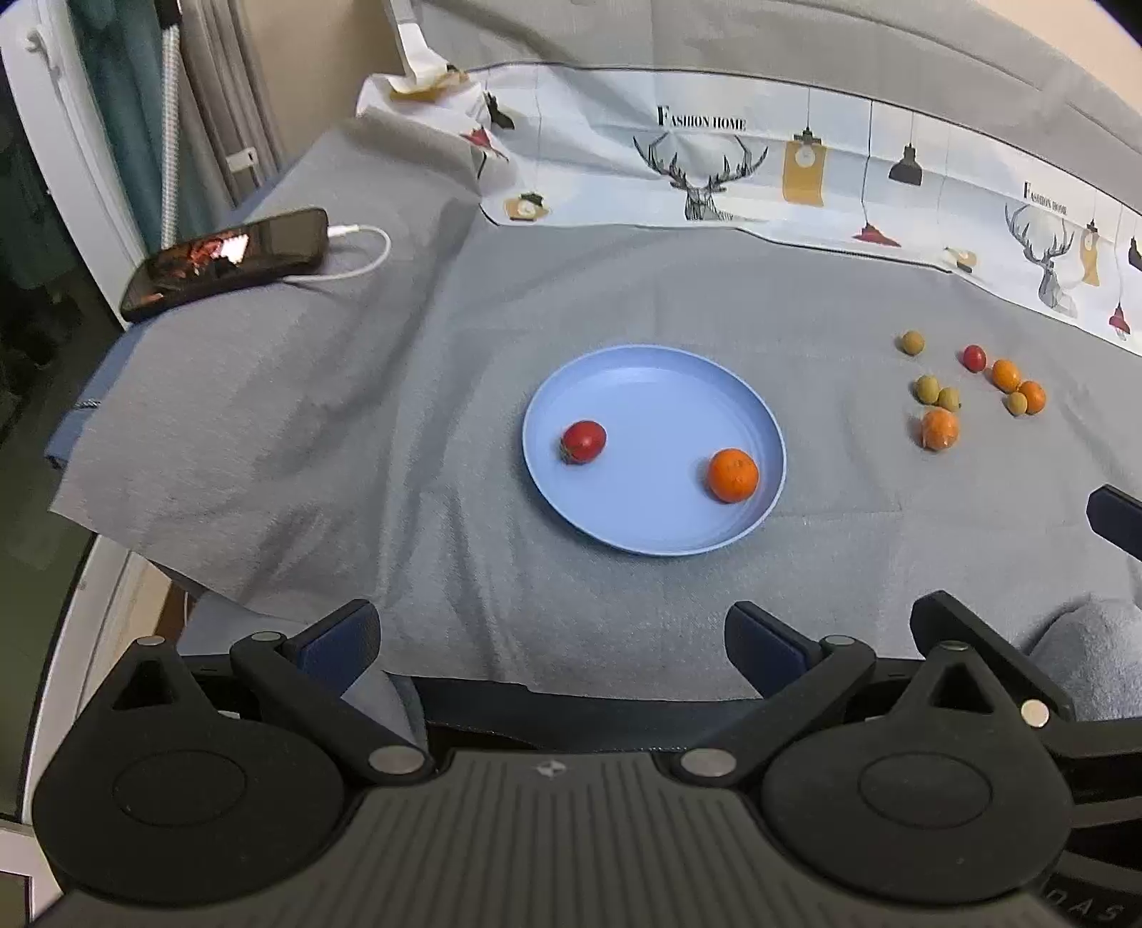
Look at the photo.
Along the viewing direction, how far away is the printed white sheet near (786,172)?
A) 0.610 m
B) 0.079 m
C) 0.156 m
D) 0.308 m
A

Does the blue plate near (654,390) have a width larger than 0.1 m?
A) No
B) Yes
B

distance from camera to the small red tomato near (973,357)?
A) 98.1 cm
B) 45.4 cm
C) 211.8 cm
B

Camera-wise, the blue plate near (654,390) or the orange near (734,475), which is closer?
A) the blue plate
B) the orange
B

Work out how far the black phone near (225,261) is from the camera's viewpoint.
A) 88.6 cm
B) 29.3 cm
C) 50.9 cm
B

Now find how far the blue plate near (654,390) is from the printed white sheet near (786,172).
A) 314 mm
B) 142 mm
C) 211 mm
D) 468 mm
D

